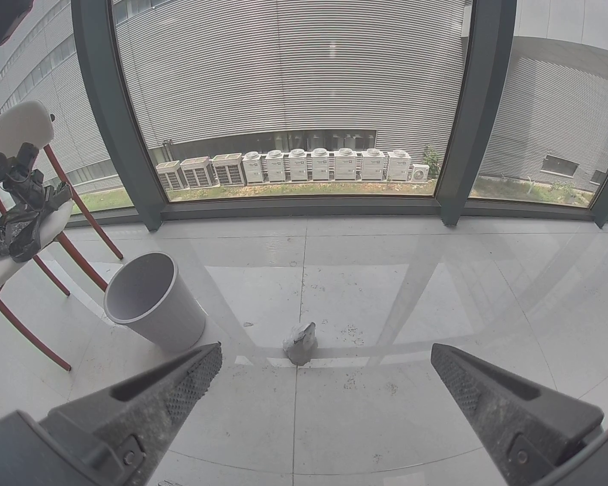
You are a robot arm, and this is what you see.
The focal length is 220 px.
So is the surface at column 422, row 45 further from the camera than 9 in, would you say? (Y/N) Y
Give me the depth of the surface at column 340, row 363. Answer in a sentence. Along the camera's viewing axis, the surface at column 340, row 363 is 21.8 in out.
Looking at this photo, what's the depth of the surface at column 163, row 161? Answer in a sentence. The surface at column 163, row 161 has a depth from the camera of 38.2 in.
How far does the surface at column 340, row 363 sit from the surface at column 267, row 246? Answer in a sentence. The surface at column 267, row 246 and the surface at column 340, row 363 sit about 20.8 in from each other.
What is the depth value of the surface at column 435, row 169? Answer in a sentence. Measured from the camera, the surface at column 435, row 169 is 35.3 in away.
